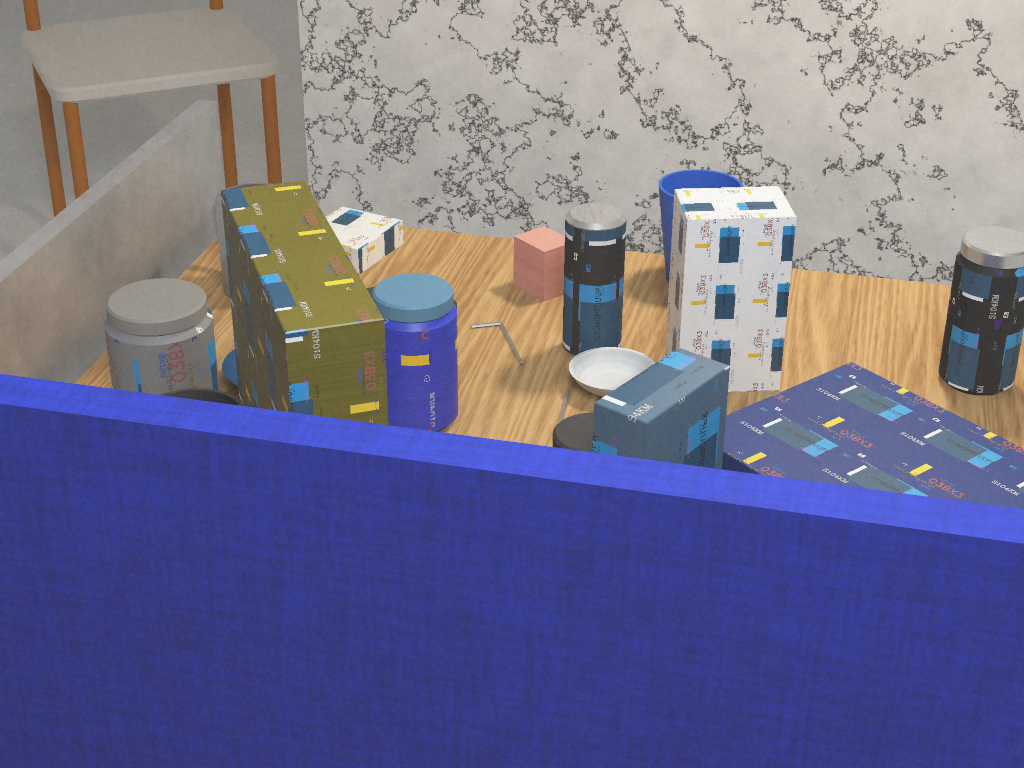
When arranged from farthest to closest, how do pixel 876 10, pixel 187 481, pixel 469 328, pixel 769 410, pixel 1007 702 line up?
pixel 876 10, pixel 469 328, pixel 769 410, pixel 187 481, pixel 1007 702

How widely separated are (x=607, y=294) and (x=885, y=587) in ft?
2.956

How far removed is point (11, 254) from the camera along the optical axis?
137.0 centimetres

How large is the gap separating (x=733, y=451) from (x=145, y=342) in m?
0.476

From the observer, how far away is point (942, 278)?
1830 millimetres

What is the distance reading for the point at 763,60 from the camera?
176.0cm

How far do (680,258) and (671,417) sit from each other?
375 mm

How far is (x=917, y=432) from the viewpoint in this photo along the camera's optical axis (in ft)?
3.980

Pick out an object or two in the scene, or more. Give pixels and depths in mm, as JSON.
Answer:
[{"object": "bowl", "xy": [607, 368], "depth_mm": 1432}]

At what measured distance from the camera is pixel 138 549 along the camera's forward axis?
23.70 inches

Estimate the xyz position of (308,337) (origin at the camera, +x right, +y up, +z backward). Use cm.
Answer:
(-11.0, 2.5, -87.7)

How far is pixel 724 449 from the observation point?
119.1cm

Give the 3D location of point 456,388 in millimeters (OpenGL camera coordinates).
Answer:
(-46, -4, -1343)

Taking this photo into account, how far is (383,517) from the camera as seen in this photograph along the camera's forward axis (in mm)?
567

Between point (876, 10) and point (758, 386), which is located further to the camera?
point (876, 10)

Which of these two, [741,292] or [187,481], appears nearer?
[187,481]

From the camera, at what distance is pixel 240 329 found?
1054 millimetres

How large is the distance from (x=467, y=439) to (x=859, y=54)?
4.213 ft
